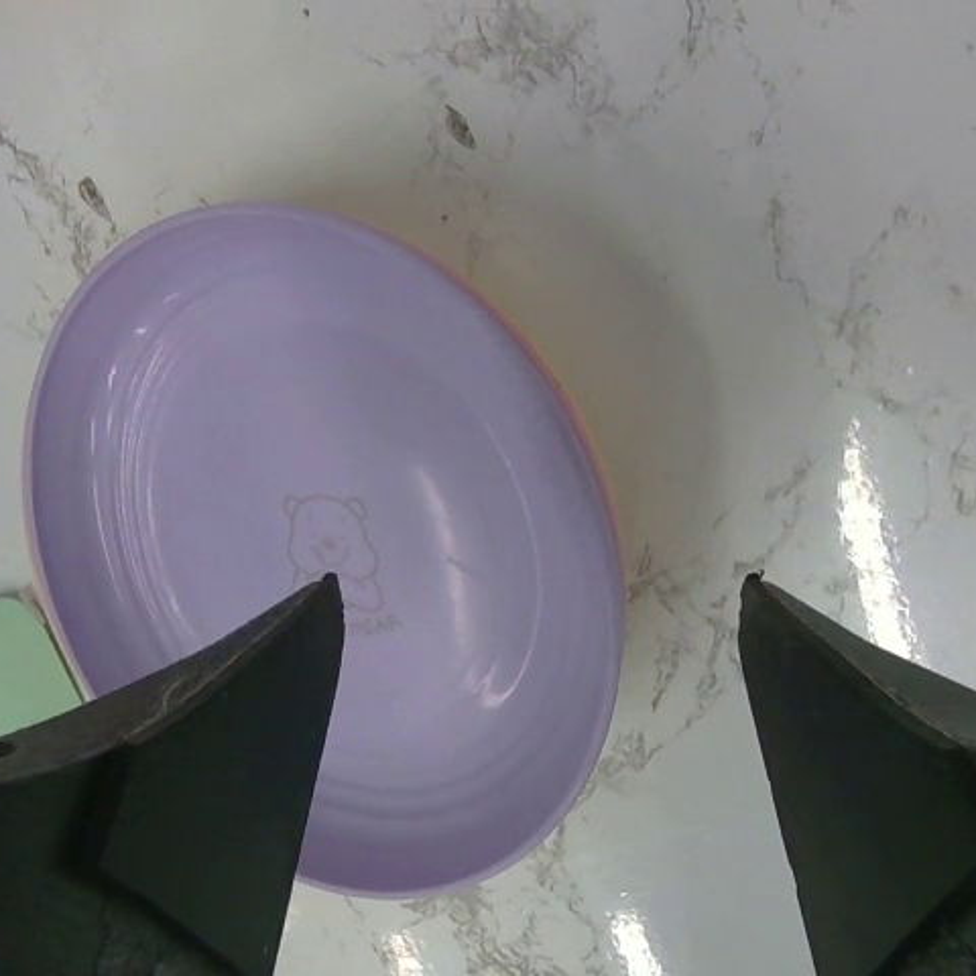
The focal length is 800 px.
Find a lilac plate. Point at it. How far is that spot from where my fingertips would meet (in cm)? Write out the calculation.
Where the fingertips would meet: pixel (539, 601), depth ≈ 14.9 cm
Lilac plate: pixel (279, 405), depth ≈ 25.3 cm
Forward = object depth - fingertip depth = 25.3 - 14.9 = 10.4 cm
Right of the fingertips ≈ -8.4 cm
Down from the fingertips ≈ -4.8 cm
Total distance = √(forward² + right² + down²) = √(10.4² + (-8.4)² + (-4.8)²) = 14.2 cm
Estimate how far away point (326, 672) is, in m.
0.138
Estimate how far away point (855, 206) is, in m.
0.205
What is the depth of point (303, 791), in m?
0.125
